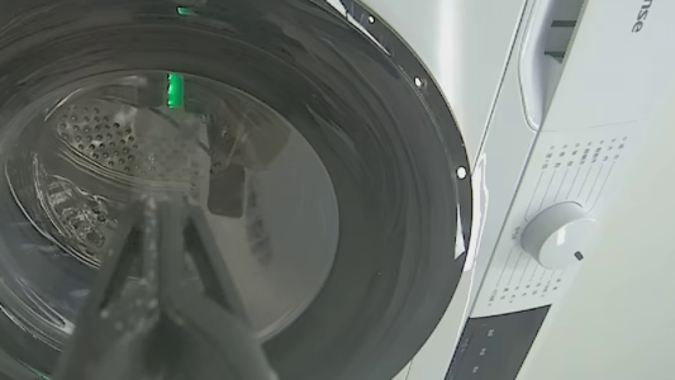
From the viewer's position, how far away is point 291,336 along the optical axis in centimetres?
56.2

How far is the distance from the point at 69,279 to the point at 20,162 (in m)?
0.131

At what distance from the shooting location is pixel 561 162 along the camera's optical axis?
0.563 meters

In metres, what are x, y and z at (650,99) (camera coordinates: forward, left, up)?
(0.537, -0.232, 0.070)

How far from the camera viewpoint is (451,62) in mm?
453

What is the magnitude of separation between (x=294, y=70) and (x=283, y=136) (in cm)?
7.8

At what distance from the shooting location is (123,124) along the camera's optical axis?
47.3cm

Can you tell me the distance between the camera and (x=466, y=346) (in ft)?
2.240

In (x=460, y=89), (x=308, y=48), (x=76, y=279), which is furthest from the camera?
(x=76, y=279)

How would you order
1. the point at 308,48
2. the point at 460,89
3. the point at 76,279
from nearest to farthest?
the point at 308,48
the point at 460,89
the point at 76,279

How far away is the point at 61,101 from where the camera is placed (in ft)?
1.454

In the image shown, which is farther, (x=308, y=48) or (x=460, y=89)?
(x=460, y=89)

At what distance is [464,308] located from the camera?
642 mm

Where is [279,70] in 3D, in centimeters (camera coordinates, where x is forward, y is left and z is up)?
(41.6, 3.8, 8.0)

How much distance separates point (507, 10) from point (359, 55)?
104mm

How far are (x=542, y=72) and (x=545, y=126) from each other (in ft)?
0.170

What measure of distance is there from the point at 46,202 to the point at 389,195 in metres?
0.289

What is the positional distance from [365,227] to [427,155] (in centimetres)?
7.8

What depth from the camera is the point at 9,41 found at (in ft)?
1.174

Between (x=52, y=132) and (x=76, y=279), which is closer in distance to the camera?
(x=52, y=132)

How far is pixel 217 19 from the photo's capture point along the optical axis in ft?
1.254

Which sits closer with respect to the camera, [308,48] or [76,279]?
[308,48]

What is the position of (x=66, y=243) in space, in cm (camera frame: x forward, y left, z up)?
(53.5, 24.5, -5.0)
